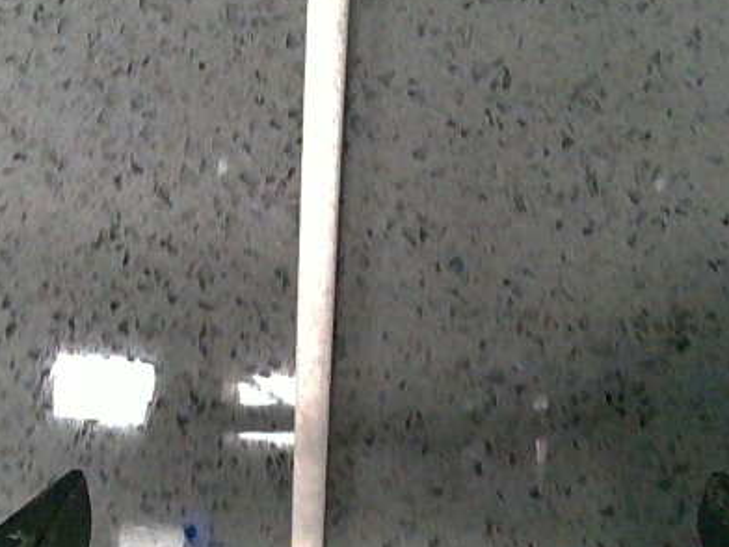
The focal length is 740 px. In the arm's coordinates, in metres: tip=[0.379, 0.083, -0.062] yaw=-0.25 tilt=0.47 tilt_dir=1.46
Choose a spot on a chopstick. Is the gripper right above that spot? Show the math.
Chopstick: pixel (318, 298)
Where the gripper would land: (374, 433)
Offset right in the image: about -0.011 m
Offset up in the image: about 0.025 m
Image right, in the arm's axes = (cos(yaw), sin(yaw)) = (cos(-0.25), sin(-0.25)) = (0.969, -0.247)
Image up, in the arm's axes = (-sin(yaw), cos(yaw)) = (0.247, 0.969)
Move = offset right * image right + offset up * image up = -0.011 * (0.969, -0.247) + 0.025 * (0.247, 0.969) = (-0.004, 0.027) m
Target = tip + move = (0.379, 0.083) + (-0.004, 0.027) = (0.375, 0.110) m
Distance to move = sqrt((-0.004)^2 + 0.027^2) = 0.027 m
Lined up (within 0.02 m)? 0.027 >= 0.02, so no
